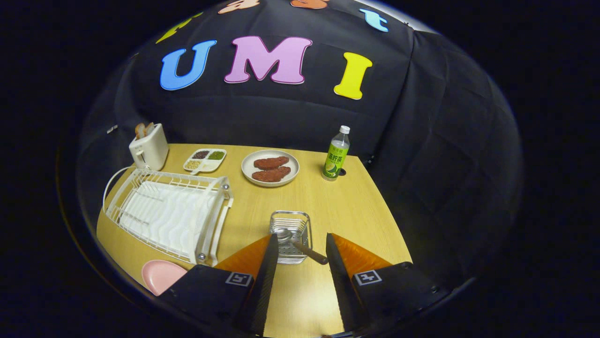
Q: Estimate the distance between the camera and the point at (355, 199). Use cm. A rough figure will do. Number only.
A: 47
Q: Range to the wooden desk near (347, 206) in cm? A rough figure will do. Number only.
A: 44
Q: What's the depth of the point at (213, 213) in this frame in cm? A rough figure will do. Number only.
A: 30
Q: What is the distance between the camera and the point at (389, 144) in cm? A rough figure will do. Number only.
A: 81
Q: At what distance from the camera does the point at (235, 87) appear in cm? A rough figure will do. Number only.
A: 51
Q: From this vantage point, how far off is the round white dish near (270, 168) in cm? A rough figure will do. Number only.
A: 51
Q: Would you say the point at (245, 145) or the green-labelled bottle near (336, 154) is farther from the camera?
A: point at (245, 145)
